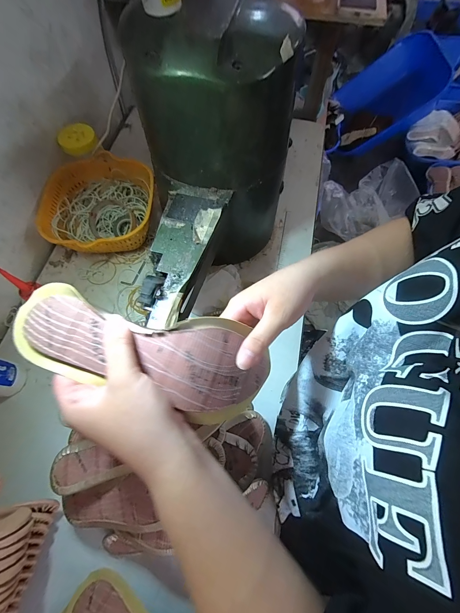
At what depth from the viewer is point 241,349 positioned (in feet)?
0.804

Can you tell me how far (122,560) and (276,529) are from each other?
0.690 feet

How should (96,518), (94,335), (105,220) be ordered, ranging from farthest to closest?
(105,220) → (96,518) → (94,335)

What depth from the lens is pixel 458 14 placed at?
1715mm

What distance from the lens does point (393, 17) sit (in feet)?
5.179

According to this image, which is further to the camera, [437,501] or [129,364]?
[129,364]

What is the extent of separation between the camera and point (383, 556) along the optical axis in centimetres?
14.9

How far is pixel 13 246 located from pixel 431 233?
634mm

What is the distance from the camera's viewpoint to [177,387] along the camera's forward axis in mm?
225

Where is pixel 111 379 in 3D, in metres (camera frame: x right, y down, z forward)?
(-0.088, 0.055, 0.195)

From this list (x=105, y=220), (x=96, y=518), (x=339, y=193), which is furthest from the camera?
(x=339, y=193)

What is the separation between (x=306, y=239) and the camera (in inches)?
21.93

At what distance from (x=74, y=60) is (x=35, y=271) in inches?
16.73

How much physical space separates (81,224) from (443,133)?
1.778 m

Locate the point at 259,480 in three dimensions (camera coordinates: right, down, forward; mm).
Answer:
(41, 244, 366)

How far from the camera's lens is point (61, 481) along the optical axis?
0.305 m

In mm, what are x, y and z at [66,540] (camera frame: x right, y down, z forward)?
(-221, 317, 356)

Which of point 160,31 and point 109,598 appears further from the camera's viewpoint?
point 109,598

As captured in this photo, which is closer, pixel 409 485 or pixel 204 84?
pixel 409 485

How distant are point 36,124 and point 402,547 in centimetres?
70.9

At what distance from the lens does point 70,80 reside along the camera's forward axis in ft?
1.708

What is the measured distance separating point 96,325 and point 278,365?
0.320m

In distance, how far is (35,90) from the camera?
0.453 meters
